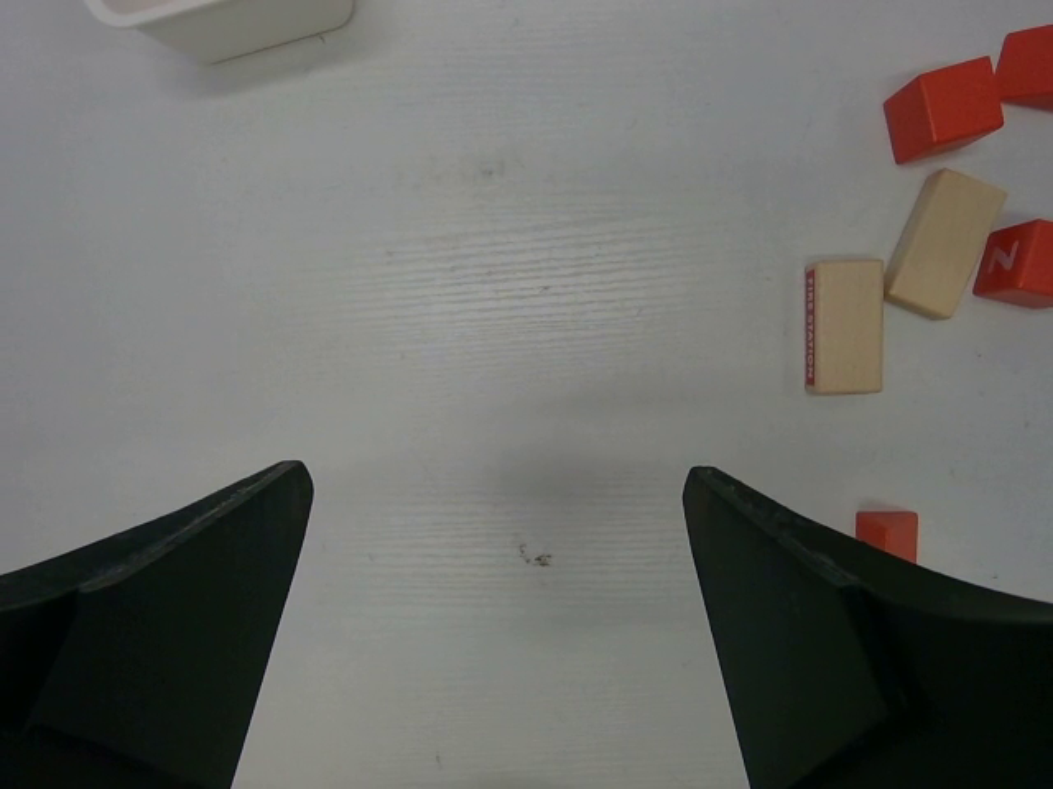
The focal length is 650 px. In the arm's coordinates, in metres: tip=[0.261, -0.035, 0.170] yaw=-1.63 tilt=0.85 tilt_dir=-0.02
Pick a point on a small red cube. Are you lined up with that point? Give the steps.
Small red cube: pixel (948, 106)
Where the gripper would land if lowered straight down: (522, 428)
Gap right in the picture: about 0.174 m
Gap up in the picture: about 0.137 m
Picture right, in the arm's axes = (cos(yaw), sin(yaw)) = (cos(-1.63), sin(-1.63)) = (-0.059, -0.998)
Picture up, in the arm's axes = (-sin(yaw), cos(yaw)) = (0.998, -0.059)
Move = gap right * picture right + gap up * picture up = 0.174 * (-0.059, -0.998) + 0.137 * (0.998, -0.059) = (0.126, -0.182) m
Target = tip + move = (0.261, -0.035) + (0.126, -0.182) = (0.387, -0.217) m
Length of the move = sqrt(0.126^2 + (-0.182)^2) = 0.221 m
Lined up (within 0.02 m)? 0.221 >= 0.02, so no
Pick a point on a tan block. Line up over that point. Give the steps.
Tan block: pixel (956, 212)
Where the gripper would land if lowered straight down: (522, 428)
Gap right in the picture: about 0.189 m
Gap up in the picture: about 0.097 m
Picture right, in the arm's axes = (cos(yaw), sin(yaw)) = (cos(-1.63), sin(-1.63)) = (-0.059, -0.998)
Picture up, in the arm's axes = (-sin(yaw), cos(yaw)) = (0.998, -0.059)
Move = gap right * picture right + gap up * picture up = 0.189 * (-0.059, -0.998) + 0.097 * (0.998, -0.059) = (0.086, -0.194) m
Target = tip + move = (0.261, -0.035) + (0.086, -0.194) = (0.347, -0.229) m
Length of the move = sqrt(0.086^2 + (-0.194)^2) = 0.212 m
Lined up to begin with (within 0.02 m)? 0.212 >= 0.02, so no
